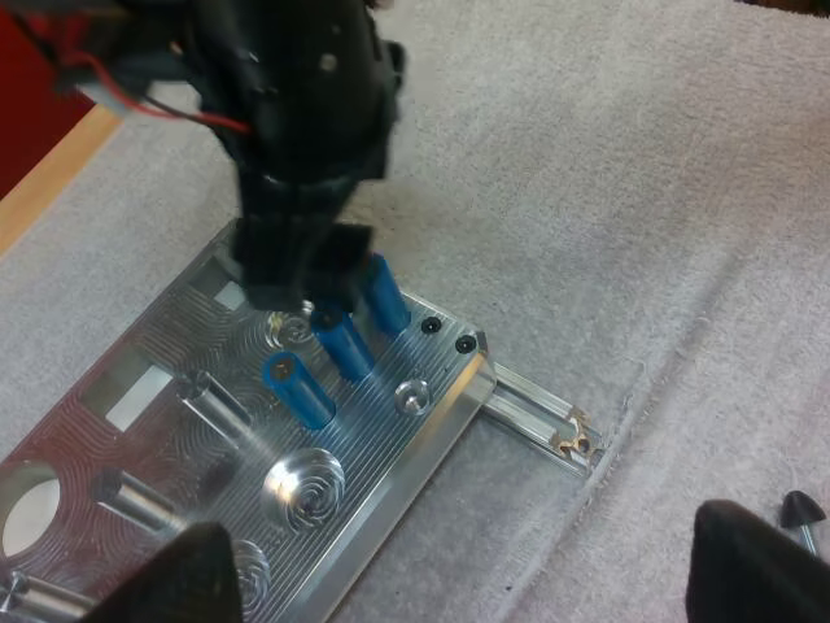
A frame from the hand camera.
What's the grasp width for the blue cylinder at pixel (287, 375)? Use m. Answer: 0.017
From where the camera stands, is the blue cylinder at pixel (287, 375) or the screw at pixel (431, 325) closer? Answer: blue cylinder
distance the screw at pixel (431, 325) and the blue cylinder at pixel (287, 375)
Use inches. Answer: 3.4
